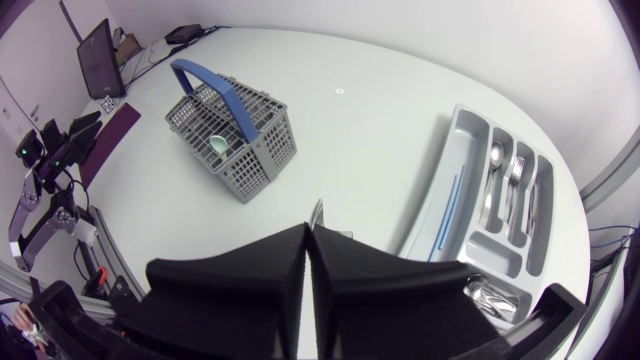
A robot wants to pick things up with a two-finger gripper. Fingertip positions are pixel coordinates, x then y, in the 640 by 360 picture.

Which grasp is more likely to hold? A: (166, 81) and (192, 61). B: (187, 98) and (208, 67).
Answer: B

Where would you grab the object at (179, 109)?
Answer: [[179, 92], [210, 66]]

